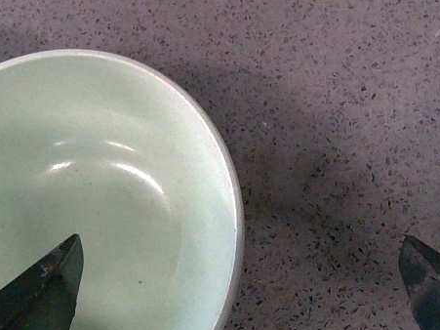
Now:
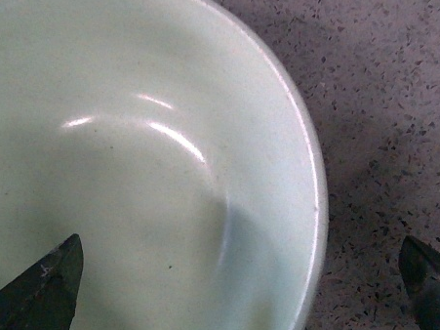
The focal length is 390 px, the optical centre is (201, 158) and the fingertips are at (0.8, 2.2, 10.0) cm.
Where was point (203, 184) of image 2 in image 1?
[165, 211]
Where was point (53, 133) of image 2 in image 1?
[40, 173]
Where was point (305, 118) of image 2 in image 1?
[227, 158]
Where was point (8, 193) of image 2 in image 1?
[3, 226]
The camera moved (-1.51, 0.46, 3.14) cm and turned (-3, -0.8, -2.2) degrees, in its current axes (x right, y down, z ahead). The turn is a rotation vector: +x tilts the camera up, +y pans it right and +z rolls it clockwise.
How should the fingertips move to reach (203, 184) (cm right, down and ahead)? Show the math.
Same point in image 1: (165, 211)
Lens distortion: small
Without the rotation = (165, 211) rotated by (3, 0.8, 2.2) degrees = (169, 189)
Shift in x = 169 - 203 = -34 px
Pixels from centre = 169 - 201 = -32 px
Depth = (focal length × move right - pixels from centre × move ahead) / shift = (390 × (-1.51) - (-32) × 3.14) / (-34) = (-588.9 - (-100.48)) / (-34) = -488.42 / (-34) = 14.4 cm
Right of the camera = (x - centre x) × depth / focal length = (203 - 201) × 14.4 / 390 = 0.1 cm
Down from the camera = (y - centre y) × depth / focal length = (184 - 158) × 14.4 / 390 = 1.0 cm
From the fingertips = (right, down, depth) - fingertips = (0.1, 1.0, 14.4) - (0.8, 2.2, 10.0) = (-0.7, -1.2, 4.4) cm
Between the fingers? no
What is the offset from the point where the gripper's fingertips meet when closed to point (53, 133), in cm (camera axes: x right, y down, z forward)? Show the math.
Same point in image 1: (40, 173)
Lens distortion: small, but there's too little parallax to triangulate reliably
Depth ≈ 15.4 cm
Right of the camera = (x - centre x) × depth / focal length = (53 - 201) × 15.4 / 390 = -5.8 cm
Down from the camera = (y - centre y) × depth / focal length = (133 - 158) × 15.4 / 390 = -1.0 cm
From the fingertips = (right, down, depth) - fingertips = (-5.8, -1.0, 15.4) - (0.8, 2.2, 10.0) = (-6.6, -3.2, 5.4) cm
Between the fingers? no
